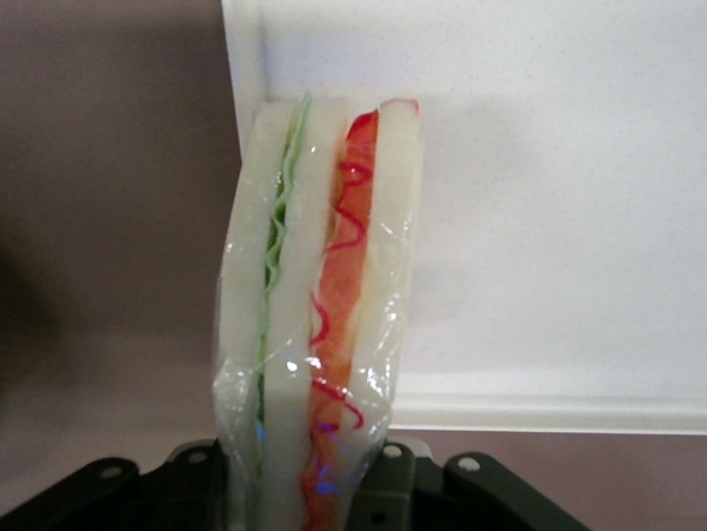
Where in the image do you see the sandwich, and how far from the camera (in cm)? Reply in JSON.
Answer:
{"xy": [321, 289], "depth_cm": 11.5}

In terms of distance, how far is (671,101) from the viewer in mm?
177

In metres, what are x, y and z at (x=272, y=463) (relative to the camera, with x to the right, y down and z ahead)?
(-0.020, 0.048, 0.111)

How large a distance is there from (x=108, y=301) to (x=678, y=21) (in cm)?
28.3

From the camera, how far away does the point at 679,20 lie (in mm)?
162

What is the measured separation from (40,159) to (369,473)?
0.197 meters

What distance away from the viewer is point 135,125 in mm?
194

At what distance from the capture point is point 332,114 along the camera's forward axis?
0.426 feet

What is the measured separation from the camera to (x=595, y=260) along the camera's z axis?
0.217 m

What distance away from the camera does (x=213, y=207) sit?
8.40 inches

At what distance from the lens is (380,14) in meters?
0.166

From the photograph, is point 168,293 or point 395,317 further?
point 168,293

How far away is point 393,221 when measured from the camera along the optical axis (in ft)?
0.387

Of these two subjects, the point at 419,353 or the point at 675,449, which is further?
the point at 675,449

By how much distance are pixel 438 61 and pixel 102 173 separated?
15.3 centimetres

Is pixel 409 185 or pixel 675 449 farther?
pixel 675 449

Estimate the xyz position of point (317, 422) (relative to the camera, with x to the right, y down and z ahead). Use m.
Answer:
(-0.009, 0.038, 0.109)

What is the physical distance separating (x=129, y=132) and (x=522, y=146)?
0.166m
